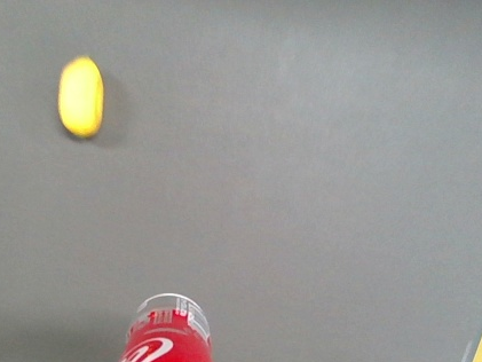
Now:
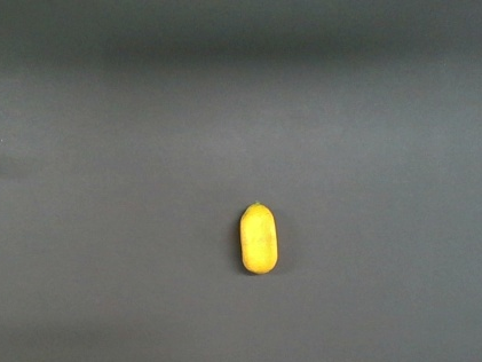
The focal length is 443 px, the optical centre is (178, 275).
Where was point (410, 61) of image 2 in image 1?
out of view
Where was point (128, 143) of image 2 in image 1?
out of view
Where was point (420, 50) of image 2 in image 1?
out of view
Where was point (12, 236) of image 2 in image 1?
out of view
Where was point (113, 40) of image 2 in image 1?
out of view
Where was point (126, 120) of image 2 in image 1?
out of view
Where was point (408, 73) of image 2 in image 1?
out of view
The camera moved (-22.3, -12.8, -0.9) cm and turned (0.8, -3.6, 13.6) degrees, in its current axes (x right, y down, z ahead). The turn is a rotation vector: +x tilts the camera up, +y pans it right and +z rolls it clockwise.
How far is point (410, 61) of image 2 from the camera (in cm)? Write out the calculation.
Match in image 1: out of view, so can't triangulate
Depth by eye ≈ 54.3 cm
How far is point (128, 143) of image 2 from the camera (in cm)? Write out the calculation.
Match in image 1: out of view, so can't triangulate
Depth by eye ≈ 56.7 cm
